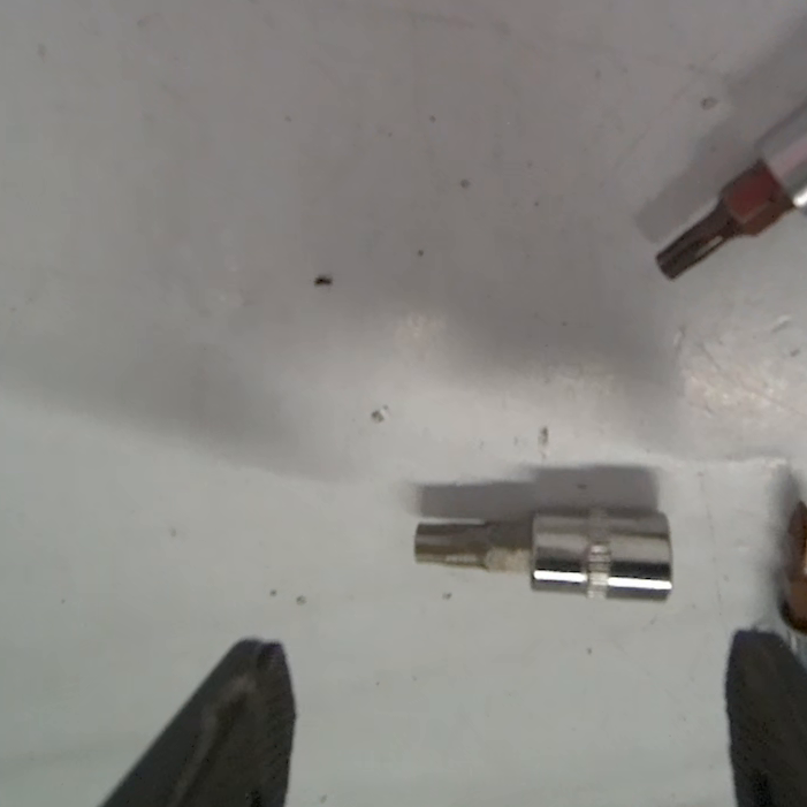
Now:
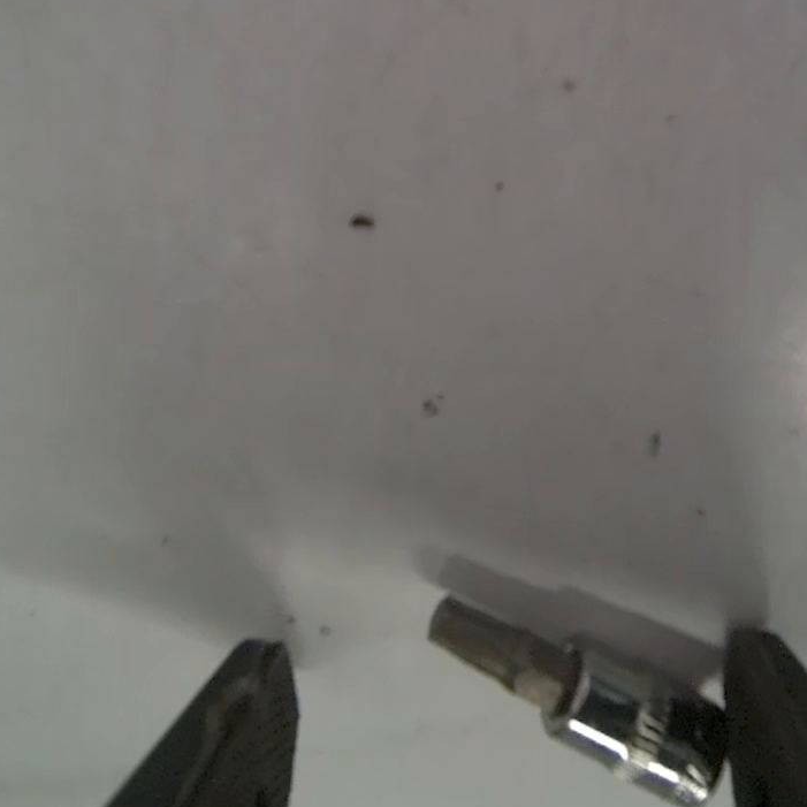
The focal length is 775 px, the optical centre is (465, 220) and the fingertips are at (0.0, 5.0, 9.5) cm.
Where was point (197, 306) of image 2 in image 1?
[201, 347]
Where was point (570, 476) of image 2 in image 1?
[485, 462]
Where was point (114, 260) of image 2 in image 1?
[137, 315]
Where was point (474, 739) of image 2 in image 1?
[428, 682]
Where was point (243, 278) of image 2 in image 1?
[235, 325]
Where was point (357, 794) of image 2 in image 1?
[331, 742]
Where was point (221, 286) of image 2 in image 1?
[218, 331]
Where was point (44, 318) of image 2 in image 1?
[82, 360]
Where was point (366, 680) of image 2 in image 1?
[337, 638]
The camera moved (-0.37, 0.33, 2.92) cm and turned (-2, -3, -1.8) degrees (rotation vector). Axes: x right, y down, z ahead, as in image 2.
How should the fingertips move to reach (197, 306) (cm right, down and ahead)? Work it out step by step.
In image 1: (201, 347)
Lens distortion: small
Without the rotation = (201, 347) rotated by (2, 3, 1.8) degrees = (243, 310)
Shift in x = 243 − 197 = 46 px
Pixels from centre = 243 − 465 = -222 px
Depth = (focal length × move right − pixels from centre × move ahead) / shift = (775 × (-0.37) − (-222) × 2.92) / 46 = (-286.75 − (-648.24)) / 46 = 361.49 / 46 = 7.9 cm
Right of the camera = (x − centre x) × depth / focal length = (197 − 465) × 7.9 / 775 = -2.7 cm
Down from the camera = (y − centre y) × depth / focal length = (306 − 220) × 7.9 / 775 = 0.9 cm
Offset = (right, down, depth) − fingertips = (-2.7, 0.9, 7.9) − (0.0, 5.0, 9.5) = (-2.7, -4.1, -1.6) cm
Between the fingers? no
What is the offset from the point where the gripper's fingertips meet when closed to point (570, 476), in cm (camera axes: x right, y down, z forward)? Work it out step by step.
In image 1: (485, 462)
Lens distortion: small
Without the rotation = (485, 462) rotated by (2, 3, 1.8) degrees = (518, 434)
Shift in x = 518 − 570 = -52 px
Pixels from centre = 518 − 465 = 53 px
Depth = (focal length × move right − pixels from centre × move ahead) / shift = (775 × (-0.37) − 53 × 2.92) / (-52) = (-286.75 − 154.76) / (-52) = -441.51 / (-52) = 8.5 cm
Right of the camera ≈ 1.1 cm
Down from the camera ≈ 2.6 cm
Offset = (right, down, depth) − fingertips = (1.1, 2.6, 8.5) − (0.0, 5.0, 9.5) = (1.1, -2.4, -1.0) cm
Between the fingers? no
